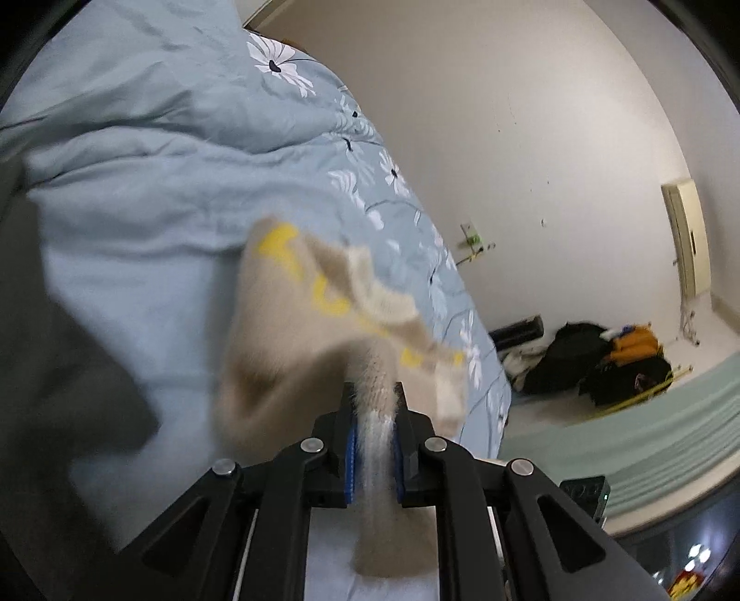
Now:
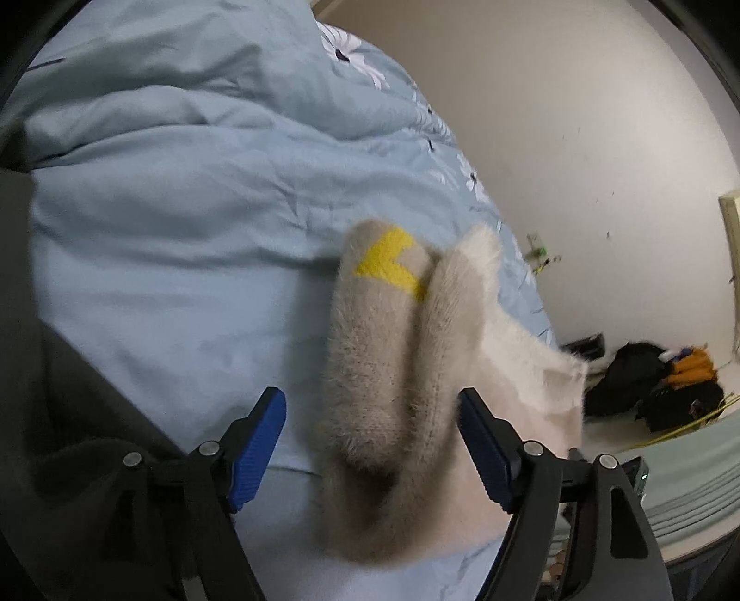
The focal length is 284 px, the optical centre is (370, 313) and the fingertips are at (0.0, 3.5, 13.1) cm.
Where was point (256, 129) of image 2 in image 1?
[184, 155]
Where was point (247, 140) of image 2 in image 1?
[177, 166]
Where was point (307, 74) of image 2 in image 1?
[229, 106]
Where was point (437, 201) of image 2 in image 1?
[326, 200]
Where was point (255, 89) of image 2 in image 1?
[187, 124]
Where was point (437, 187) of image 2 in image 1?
[326, 190]
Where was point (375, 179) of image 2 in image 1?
[269, 187]
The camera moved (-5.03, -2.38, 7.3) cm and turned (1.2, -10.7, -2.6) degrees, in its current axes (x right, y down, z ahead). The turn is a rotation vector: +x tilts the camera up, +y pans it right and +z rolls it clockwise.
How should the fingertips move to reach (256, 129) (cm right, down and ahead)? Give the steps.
Same point in image 1: (184, 155)
Lens distortion: too large to triangulate
Depth: about 14.9 cm
Right of the camera: about -7.6 cm
Down from the camera: about -12.4 cm
Offset = (right, down, depth) - fingertips = (-7.6, -12.4, 14.9) - (0.0, 3.5, 13.1) = (-7.6, -15.9, 1.8) cm
Between the fingers? no
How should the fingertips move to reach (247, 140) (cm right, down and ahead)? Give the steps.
Same point in image 1: (177, 166)
Lens distortion: too large to triangulate
Depth: about 13.9 cm
Right of the camera: about -7.6 cm
Down from the camera: about -10.7 cm
Offset = (right, down, depth) - fingertips = (-7.6, -10.7, 13.9) - (0.0, 3.5, 13.1) = (-7.6, -14.2, 0.8) cm
Between the fingers? no
